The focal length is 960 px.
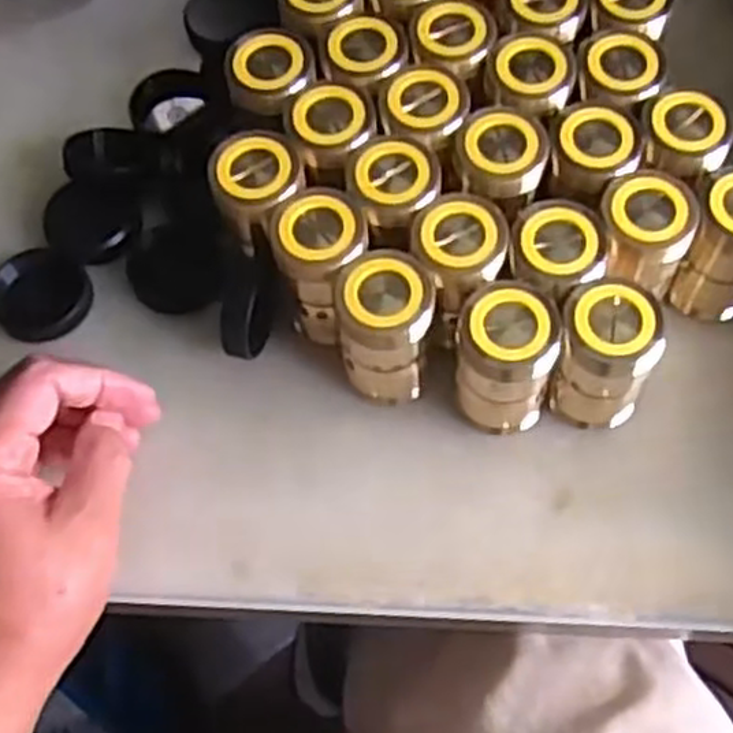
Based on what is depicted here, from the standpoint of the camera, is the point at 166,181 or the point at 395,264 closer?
the point at 395,264

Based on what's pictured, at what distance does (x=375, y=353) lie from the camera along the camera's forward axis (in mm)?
399

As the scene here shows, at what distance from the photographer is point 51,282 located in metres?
0.463

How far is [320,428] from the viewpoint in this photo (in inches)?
17.35

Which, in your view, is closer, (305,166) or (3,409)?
(3,409)

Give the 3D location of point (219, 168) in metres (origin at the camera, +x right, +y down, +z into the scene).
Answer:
(-0.062, -0.084, 0.407)

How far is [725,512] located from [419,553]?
0.136 m

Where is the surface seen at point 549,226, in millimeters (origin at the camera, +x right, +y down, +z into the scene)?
(75, -58, 390)

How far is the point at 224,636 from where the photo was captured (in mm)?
1102

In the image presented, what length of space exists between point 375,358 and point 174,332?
10.8 centimetres

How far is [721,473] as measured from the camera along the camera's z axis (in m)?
0.421

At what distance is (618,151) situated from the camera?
40.6 centimetres

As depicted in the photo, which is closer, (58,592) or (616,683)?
(58,592)

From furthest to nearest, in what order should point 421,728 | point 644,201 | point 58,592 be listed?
point 421,728, point 644,201, point 58,592

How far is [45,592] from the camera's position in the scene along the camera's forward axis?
0.356m

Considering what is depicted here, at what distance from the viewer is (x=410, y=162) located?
40.6 centimetres

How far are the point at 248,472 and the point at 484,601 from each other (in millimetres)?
118

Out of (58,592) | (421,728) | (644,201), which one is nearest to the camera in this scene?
(58,592)

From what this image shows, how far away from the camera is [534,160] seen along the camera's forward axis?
405 mm

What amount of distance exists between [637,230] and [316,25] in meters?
0.180

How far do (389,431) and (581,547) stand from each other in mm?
101

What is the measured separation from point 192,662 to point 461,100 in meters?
0.844

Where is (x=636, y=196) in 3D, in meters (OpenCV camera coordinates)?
(0.114, -0.072, 0.396)
